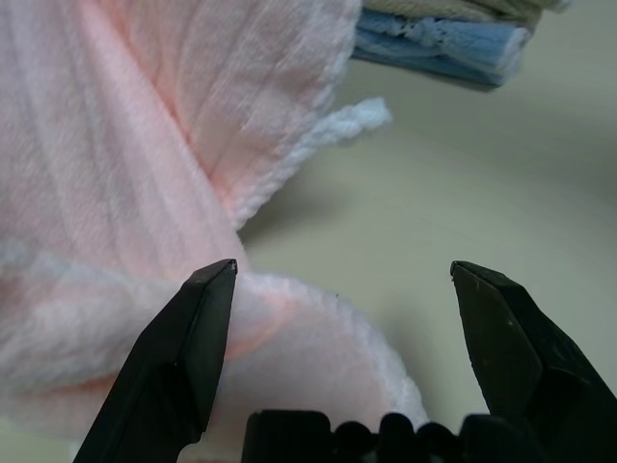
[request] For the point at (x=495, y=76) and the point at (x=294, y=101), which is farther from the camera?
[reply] the point at (x=495, y=76)
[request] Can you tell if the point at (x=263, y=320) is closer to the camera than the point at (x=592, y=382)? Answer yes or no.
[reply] no
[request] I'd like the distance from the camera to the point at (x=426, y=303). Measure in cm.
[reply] approximately 18.7 centimetres
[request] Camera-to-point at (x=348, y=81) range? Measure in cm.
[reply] approximately 32.7 centimetres
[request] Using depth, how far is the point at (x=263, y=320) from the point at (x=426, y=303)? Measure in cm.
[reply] approximately 9.1 centimetres
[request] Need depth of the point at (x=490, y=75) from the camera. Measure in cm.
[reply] approximately 29.5 centimetres
